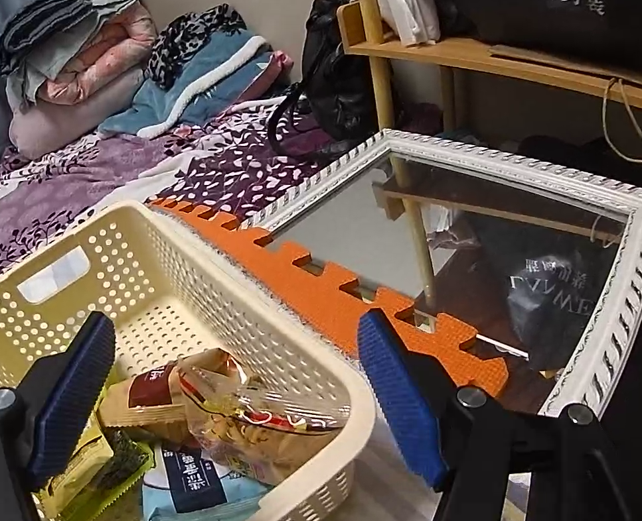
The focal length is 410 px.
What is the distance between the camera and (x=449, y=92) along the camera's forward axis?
2.534 feet

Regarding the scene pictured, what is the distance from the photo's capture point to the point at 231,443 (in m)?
0.165

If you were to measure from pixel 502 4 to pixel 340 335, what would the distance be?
0.420 metres

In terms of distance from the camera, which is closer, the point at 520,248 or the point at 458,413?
the point at 458,413

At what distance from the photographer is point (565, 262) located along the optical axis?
318mm

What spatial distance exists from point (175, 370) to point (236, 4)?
1.227 m

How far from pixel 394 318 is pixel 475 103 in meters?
0.651

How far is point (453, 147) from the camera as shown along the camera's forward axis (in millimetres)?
490

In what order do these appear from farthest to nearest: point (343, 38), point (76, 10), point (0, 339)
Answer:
point (76, 10), point (343, 38), point (0, 339)

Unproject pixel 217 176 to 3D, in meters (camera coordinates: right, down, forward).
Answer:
(-0.202, -0.164, 0.772)

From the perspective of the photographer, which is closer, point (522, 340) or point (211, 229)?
point (522, 340)

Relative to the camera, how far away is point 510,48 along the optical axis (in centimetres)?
43.7

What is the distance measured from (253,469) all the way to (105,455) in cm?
8.2

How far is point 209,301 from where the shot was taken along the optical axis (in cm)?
25.7

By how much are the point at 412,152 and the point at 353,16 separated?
22.7cm

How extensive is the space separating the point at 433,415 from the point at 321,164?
0.679m

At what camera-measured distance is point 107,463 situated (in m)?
0.184

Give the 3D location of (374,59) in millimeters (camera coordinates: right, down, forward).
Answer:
(92, -296, 559)

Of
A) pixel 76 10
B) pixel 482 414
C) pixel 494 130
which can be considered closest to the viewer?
pixel 482 414

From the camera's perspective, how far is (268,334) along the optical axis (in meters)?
0.198

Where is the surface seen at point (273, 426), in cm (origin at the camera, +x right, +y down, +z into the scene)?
(-1.7, 6.8, 15.7)

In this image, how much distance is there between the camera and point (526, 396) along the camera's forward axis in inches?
9.46

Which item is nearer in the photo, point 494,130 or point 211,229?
point 211,229
